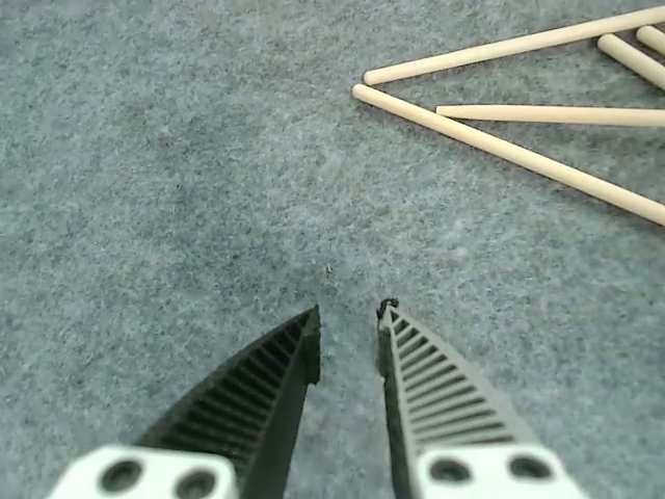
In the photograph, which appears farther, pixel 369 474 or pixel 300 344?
pixel 369 474

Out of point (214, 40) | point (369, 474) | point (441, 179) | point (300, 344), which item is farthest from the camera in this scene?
point (214, 40)

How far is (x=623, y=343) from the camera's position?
144 mm

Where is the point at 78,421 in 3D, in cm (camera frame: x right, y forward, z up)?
(-9.5, 17.7, -6.5)

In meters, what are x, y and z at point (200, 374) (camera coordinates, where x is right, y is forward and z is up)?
(-0.048, 0.172, -0.046)

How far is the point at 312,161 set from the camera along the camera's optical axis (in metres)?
0.186

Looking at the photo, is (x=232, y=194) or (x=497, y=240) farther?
(x=232, y=194)

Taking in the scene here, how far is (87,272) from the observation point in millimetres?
195

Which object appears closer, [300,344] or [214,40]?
[300,344]

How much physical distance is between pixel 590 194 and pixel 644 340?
0.161 feet

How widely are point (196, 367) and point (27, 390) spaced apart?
72mm

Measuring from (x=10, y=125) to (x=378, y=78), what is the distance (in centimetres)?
18.0

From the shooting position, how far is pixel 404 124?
18.2cm

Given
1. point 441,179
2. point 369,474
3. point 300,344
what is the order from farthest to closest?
point 441,179
point 369,474
point 300,344

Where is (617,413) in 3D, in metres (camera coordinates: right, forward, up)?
(0.085, 0.139, -0.049)

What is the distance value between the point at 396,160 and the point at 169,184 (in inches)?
3.74

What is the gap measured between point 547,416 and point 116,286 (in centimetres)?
16.3

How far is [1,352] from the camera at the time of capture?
0.192 m

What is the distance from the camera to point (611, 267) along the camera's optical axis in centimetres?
15.1

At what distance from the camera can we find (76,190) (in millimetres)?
208

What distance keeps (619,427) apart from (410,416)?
0.089 meters

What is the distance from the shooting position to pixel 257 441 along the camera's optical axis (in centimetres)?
8.4

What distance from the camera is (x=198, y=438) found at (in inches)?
3.29
